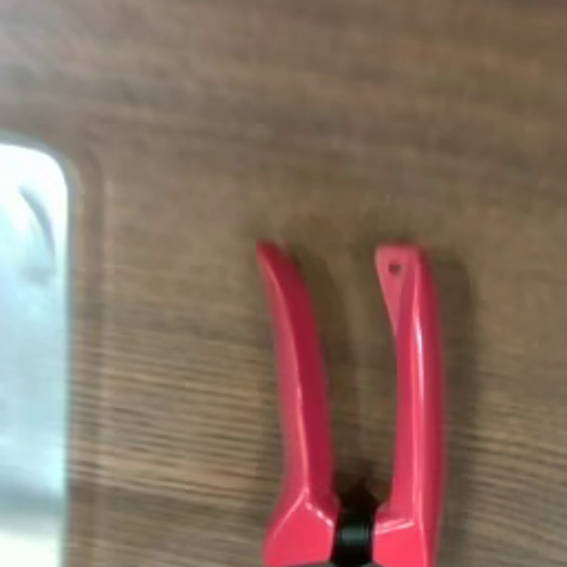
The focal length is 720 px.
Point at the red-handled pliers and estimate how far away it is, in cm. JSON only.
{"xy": [349, 546], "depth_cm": 20.7}
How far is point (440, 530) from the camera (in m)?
0.22
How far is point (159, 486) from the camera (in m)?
0.22
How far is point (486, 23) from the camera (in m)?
0.18
